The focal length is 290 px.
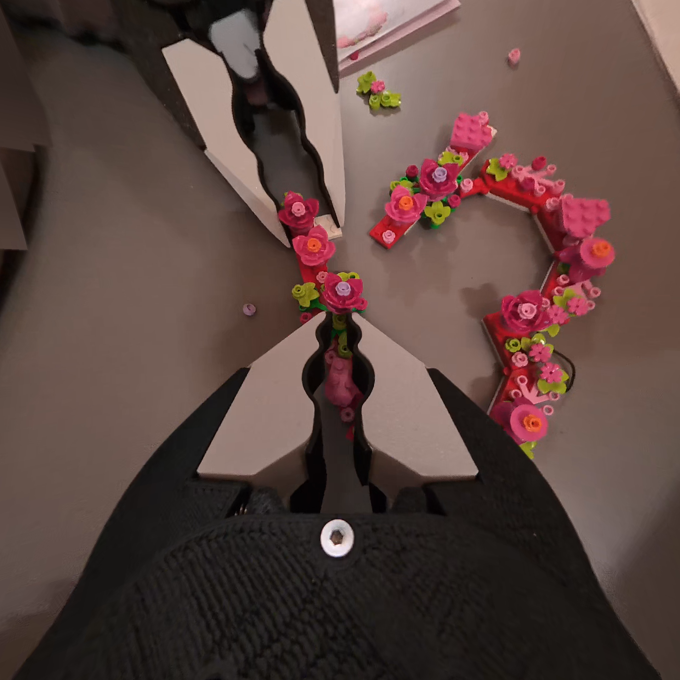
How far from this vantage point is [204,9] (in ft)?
0.432

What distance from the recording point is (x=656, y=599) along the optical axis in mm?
133

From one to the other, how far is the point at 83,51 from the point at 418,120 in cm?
29.0

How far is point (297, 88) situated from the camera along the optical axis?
0.143 meters

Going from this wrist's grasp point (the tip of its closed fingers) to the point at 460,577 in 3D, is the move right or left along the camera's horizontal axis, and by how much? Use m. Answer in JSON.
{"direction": "right", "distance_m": 0.019}

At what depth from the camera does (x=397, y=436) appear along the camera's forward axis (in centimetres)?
7.3

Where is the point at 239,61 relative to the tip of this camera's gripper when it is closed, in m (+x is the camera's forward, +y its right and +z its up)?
(0.003, -0.055, 0.139)

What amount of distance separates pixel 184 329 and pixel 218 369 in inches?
1.39

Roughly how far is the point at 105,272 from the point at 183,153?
4.09 inches

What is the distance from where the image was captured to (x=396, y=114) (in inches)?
8.03

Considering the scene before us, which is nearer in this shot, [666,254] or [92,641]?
[92,641]

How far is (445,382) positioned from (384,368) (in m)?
0.020

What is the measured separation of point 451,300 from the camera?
17.2 cm

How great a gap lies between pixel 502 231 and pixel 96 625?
0.223 meters

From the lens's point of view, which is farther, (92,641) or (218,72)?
(218,72)

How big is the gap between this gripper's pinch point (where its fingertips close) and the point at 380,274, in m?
0.046

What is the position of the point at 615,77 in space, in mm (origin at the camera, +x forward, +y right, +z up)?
(196, 189, 180)

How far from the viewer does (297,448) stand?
0.070 m

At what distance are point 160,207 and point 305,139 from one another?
0.121 m

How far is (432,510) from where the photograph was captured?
0.061 metres

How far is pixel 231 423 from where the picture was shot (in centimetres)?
7.7

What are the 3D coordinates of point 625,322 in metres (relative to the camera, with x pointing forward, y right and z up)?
(0.161, 0.161, 0.010)

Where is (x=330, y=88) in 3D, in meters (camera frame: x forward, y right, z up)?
(0.145, -0.005, 0.128)

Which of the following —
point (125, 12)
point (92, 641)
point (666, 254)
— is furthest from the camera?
point (666, 254)

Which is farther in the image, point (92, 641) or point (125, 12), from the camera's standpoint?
point (125, 12)

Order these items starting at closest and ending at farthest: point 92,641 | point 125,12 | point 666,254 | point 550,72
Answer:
point 92,641, point 125,12, point 666,254, point 550,72

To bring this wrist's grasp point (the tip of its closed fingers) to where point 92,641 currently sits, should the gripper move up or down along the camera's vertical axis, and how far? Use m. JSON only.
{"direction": "down", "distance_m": 0.055}
